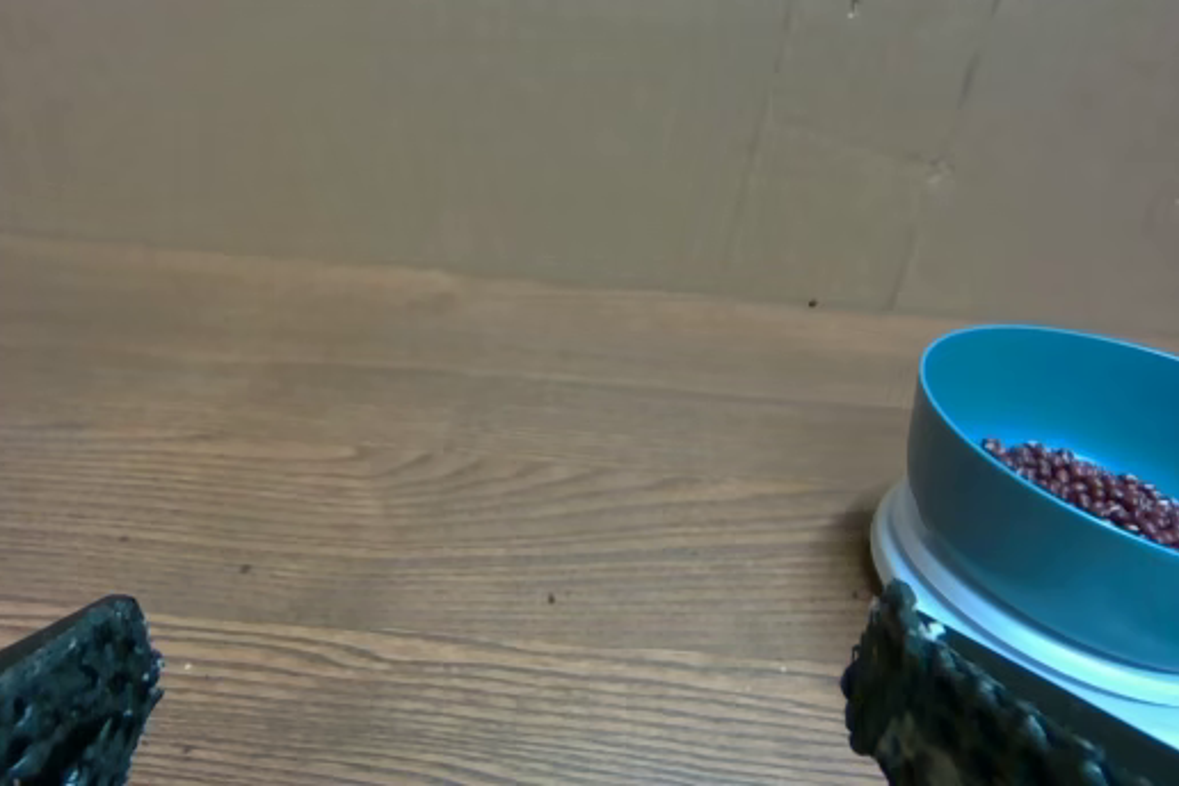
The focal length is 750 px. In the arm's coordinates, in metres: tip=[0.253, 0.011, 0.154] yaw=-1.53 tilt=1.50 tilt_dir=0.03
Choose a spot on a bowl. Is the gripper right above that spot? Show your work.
Bowl: pixel (1065, 533)
Spot straight below the gripper: below the picture
Gap right in the picture ≈ 0.189 m
Gap up in the picture ≈ 0.118 m
Picture right, in the arm's axes = (cos(yaw), sin(yaw)) = (cos(-1.53), sin(-1.53)) = (0.041, -0.999)
Picture up, in the arm's axes = (-sin(yaw), cos(yaw)) = (0.999, 0.041)
Move = gap right * picture right + gap up * picture up = 0.189 * (0.041, -0.999) + 0.118 * (0.999, 0.041) = (0.126, -0.184) m
Goal = tip + move = (0.253, 0.011) + (0.126, -0.184) = (0.379, -0.173) m
Length of the move = sqrt(0.126^2 + (-0.184)^2) = 0.223 m
Lined up (within 0.02 m)? 0.223 >= 0.02, so no
